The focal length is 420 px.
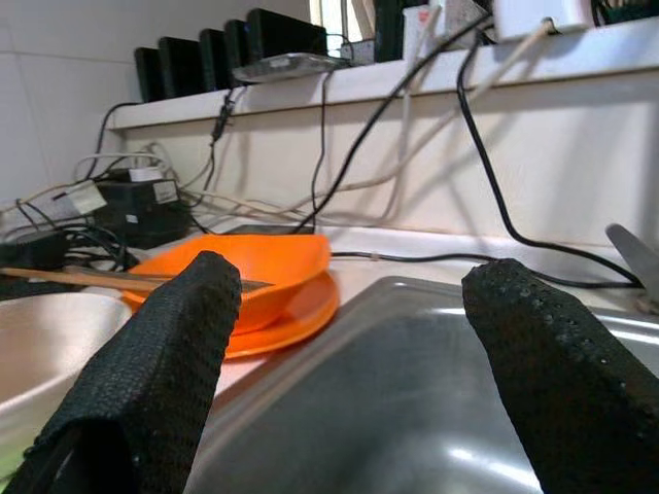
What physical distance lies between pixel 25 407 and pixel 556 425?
0.742 feet

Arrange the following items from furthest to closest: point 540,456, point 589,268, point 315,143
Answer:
point 315,143 > point 589,268 > point 540,456

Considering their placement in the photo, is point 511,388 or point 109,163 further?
point 109,163

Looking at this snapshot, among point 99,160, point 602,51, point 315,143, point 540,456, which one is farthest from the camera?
point 99,160

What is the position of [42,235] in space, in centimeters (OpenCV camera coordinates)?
(-36.9, -1.0, 52.8)

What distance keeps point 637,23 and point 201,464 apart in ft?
1.487

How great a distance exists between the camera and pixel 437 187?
0.488 meters

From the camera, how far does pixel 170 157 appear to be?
2.543 feet

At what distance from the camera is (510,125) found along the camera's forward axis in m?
0.422

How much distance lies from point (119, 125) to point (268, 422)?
731mm

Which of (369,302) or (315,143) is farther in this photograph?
(315,143)

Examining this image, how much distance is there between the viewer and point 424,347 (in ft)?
1.292

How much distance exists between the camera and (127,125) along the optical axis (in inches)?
31.25

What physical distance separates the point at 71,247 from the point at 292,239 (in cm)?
35.7

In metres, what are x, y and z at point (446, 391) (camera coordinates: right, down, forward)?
(0.116, 0.146, 0.400)

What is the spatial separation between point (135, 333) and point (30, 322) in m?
0.301

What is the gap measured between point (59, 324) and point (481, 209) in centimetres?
42.0

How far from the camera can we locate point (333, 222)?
58.7cm

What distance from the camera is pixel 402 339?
1.282ft

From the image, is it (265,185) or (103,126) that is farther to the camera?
(103,126)

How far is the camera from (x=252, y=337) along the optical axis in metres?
0.341

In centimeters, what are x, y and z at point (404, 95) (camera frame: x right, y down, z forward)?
(8.1, -15.6, 43.3)

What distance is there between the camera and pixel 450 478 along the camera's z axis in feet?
1.292
